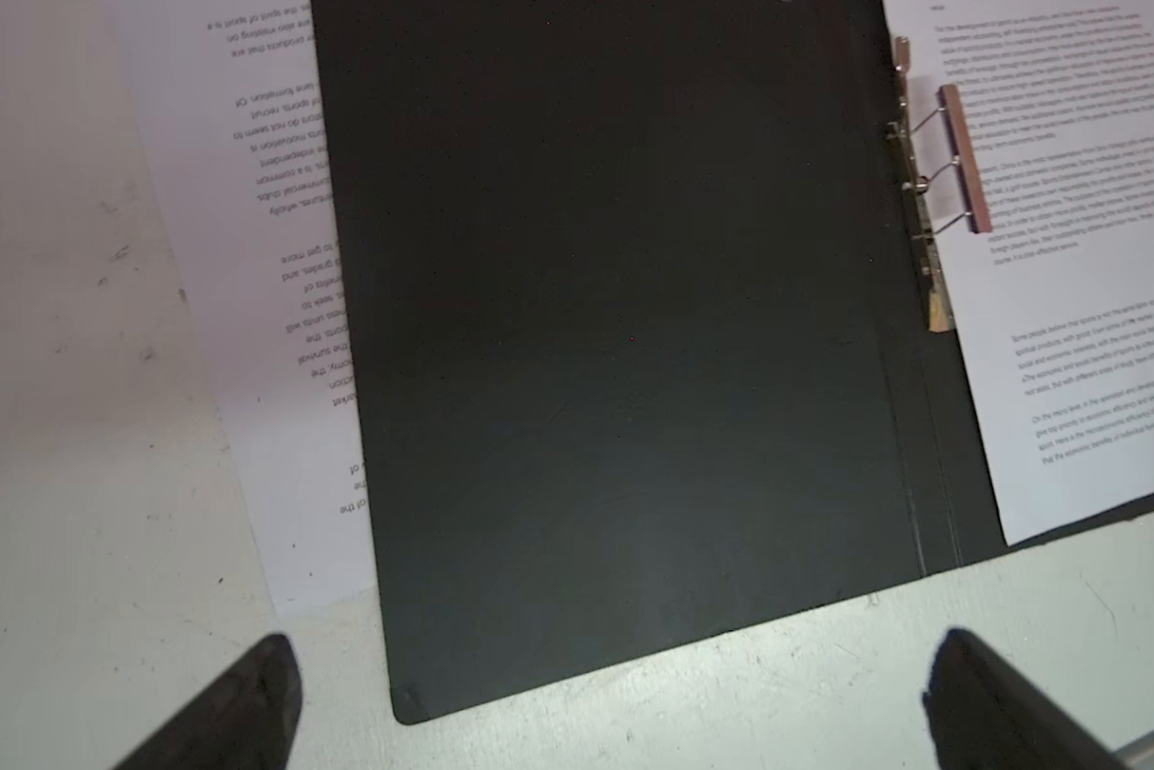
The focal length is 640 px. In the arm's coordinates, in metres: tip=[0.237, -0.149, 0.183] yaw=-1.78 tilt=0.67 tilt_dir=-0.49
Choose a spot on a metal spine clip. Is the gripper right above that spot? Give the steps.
Metal spine clip: pixel (961, 158)
Going straight down, the gripper lands at: (509, 524)
Offset right in the image: about 0.207 m
Offset up in the image: about 0.153 m
Image right, in the arm's axes = (cos(yaw), sin(yaw)) = (cos(-1.78), sin(-1.78)) = (-0.208, -0.978)
Image up, in the arm's axes = (-sin(yaw), cos(yaw)) = (0.978, -0.208)
Move = offset right * image right + offset up * image up = 0.207 * (-0.208, -0.978) + 0.153 * (0.978, -0.208) = (0.107, -0.234) m
New position = tip + move = (0.237, -0.149) + (0.107, -0.234) = (0.344, -0.383) m
Distance to move = sqrt(0.107^2 + (-0.234)^2) = 0.257 m
Lined up (within 0.02 m)? 0.257 >= 0.02, so no
